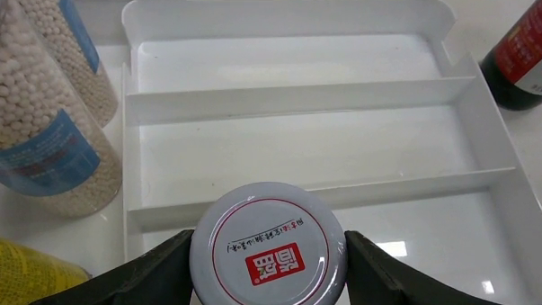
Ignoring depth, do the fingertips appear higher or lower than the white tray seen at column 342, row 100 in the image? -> Lower.
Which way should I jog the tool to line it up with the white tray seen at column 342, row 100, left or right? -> Right.
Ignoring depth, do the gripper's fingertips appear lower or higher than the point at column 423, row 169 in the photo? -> Lower.
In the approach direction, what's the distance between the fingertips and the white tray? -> 152 mm.
